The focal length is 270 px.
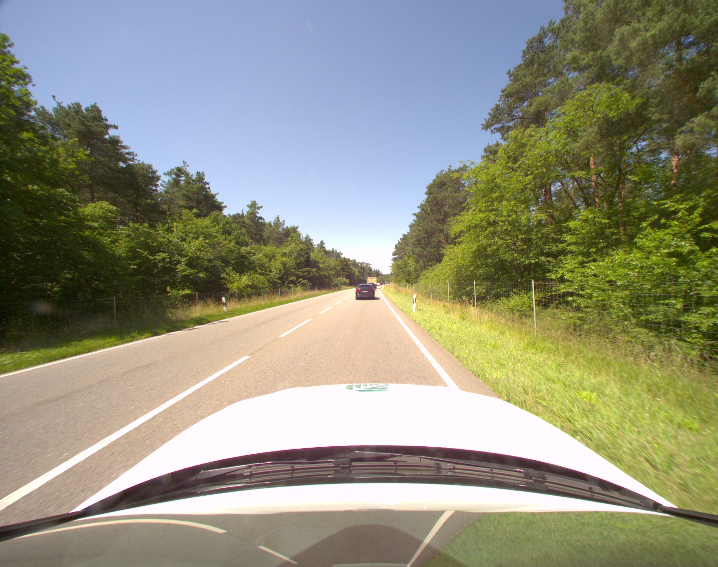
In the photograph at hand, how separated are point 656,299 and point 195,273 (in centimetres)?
2726

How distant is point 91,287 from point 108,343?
9318mm

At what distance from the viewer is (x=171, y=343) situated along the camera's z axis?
7045 millimetres

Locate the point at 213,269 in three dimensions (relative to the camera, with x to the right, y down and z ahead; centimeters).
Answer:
(-1533, -126, 2746)

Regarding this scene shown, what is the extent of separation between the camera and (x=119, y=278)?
14.6 metres

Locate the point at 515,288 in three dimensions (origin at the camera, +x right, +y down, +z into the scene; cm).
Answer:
(828, 38, 1469)

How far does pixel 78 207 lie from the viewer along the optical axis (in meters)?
11.7

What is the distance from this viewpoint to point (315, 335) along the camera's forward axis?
7.89 m

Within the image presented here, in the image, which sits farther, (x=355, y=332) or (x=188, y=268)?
(x=188, y=268)

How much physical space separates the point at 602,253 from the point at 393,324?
39.3 ft

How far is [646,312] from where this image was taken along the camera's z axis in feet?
22.5

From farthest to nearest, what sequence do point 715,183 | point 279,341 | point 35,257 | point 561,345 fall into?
1. point 35,257
2. point 715,183
3. point 279,341
4. point 561,345

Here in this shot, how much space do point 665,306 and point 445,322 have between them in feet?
18.0

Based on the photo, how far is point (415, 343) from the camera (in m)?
6.70

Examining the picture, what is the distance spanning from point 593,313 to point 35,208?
62.3 feet

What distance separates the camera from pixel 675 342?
609cm

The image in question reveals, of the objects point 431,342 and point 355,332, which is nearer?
point 431,342

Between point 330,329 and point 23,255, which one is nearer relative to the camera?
point 330,329

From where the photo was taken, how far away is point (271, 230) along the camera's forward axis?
7467cm

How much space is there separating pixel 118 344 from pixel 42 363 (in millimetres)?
1660

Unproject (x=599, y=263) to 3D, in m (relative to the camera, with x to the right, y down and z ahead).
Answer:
(9.26, -0.73, 10.55)

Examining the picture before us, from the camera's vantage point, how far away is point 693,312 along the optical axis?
240 inches

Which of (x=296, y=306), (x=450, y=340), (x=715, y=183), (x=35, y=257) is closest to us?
(x=450, y=340)
